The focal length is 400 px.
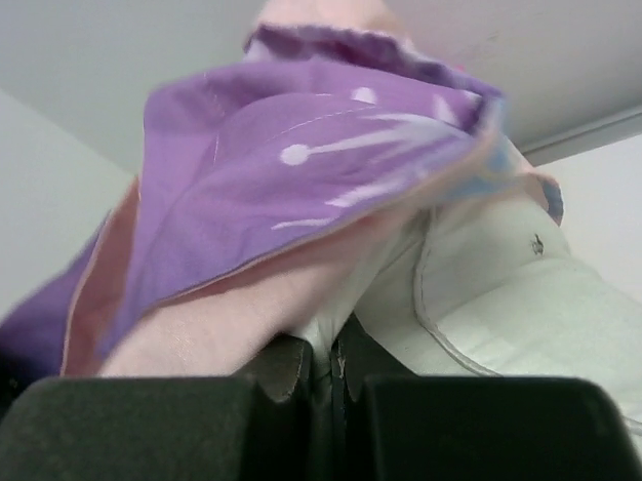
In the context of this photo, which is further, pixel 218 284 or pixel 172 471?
pixel 218 284

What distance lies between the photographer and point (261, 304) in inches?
4.12

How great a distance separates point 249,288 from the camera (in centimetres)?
10.8

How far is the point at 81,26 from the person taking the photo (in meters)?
0.541

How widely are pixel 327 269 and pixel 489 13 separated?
40.5cm

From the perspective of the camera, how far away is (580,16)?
1.235ft

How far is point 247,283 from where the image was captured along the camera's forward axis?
109 millimetres

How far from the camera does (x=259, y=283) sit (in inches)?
4.26

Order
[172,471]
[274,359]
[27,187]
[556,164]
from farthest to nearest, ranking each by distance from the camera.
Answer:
1. [27,187]
2. [556,164]
3. [274,359]
4. [172,471]

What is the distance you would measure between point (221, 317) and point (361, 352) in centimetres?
3.8

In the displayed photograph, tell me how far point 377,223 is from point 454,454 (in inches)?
3.63

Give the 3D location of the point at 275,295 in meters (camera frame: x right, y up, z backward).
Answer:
(-0.012, -0.015, -0.106)

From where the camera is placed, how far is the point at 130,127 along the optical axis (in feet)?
2.264

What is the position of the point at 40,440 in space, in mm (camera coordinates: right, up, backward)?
(-22, -15, -31)

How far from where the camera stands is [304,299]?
10.6cm

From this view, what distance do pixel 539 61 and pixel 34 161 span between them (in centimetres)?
77.6

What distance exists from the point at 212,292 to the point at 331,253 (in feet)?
0.112

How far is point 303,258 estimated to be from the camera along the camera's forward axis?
11.0 cm

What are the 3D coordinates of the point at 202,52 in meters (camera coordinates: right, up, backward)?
(-0.156, 0.246, -0.530)

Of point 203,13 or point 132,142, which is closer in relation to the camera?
point 203,13

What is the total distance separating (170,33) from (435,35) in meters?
0.331

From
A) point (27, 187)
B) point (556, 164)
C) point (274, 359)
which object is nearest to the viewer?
point (274, 359)

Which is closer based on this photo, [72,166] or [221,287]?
[221,287]
